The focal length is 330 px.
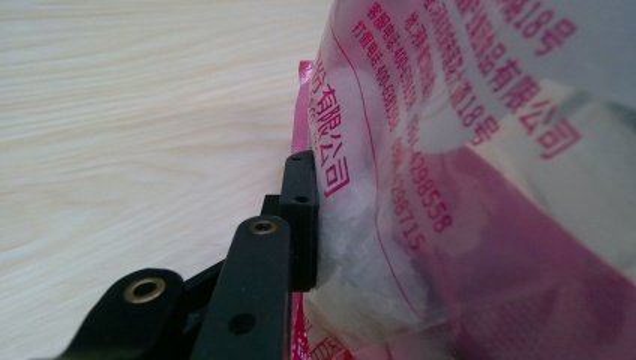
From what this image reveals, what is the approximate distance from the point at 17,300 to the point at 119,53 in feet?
0.531

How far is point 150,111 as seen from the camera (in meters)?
0.186

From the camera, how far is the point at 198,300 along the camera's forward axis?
2.70 inches

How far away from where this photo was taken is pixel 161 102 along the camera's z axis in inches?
7.61

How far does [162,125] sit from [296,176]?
0.396 ft

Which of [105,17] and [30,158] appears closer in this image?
[30,158]

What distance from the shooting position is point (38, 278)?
0.121 m

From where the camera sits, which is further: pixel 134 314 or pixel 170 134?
pixel 170 134

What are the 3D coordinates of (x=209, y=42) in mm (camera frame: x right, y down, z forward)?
(-82, -103, 244)

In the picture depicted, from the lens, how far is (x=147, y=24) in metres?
0.241

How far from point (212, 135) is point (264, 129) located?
0.031m

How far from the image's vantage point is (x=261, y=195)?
168mm

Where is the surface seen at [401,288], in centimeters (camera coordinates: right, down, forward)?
(1.6, 2.1, 6.4)

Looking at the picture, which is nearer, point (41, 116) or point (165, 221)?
point (165, 221)

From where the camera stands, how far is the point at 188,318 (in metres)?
0.063

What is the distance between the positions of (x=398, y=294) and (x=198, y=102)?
0.178m

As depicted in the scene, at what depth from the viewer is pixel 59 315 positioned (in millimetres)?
115

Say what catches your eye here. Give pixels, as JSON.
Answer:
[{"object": "bag", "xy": [464, 186]}]
